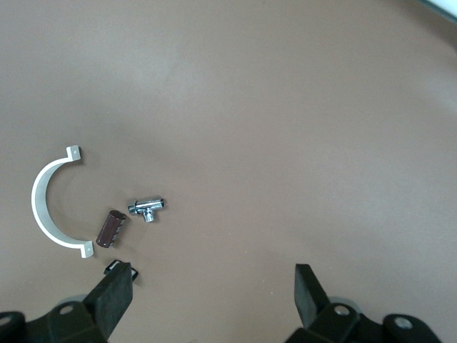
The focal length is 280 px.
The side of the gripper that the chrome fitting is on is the left.
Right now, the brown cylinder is 0.367 meters from the gripper tips.
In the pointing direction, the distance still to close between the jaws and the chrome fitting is 0.305 meters.
